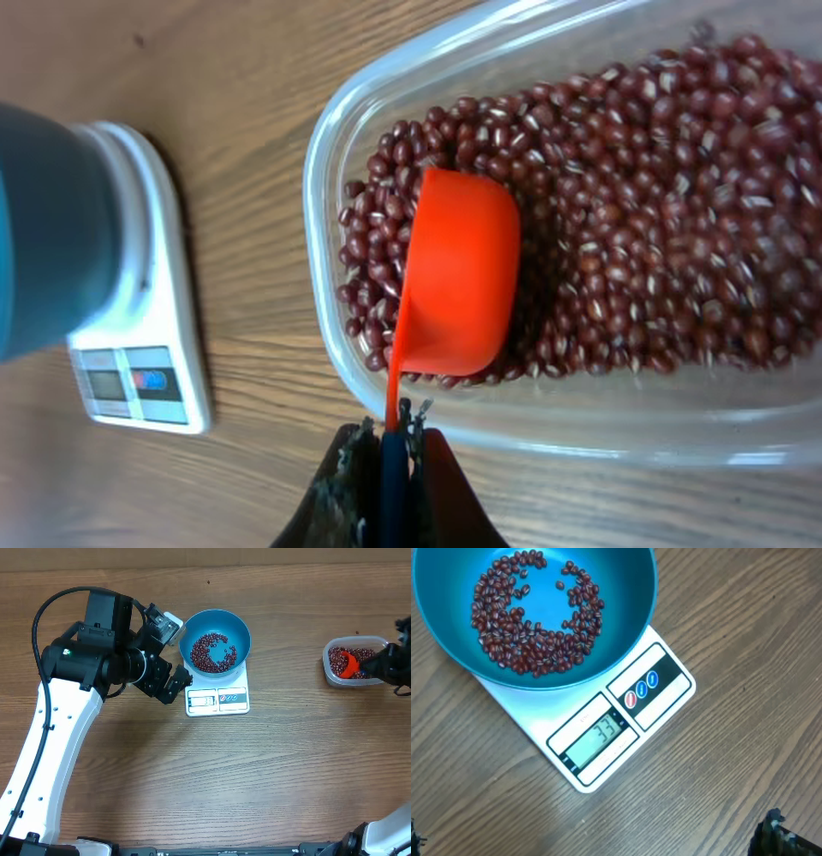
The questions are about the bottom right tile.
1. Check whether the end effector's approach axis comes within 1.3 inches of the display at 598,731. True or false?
False
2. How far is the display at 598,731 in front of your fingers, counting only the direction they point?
The display at 598,731: 20.6 centimetres.
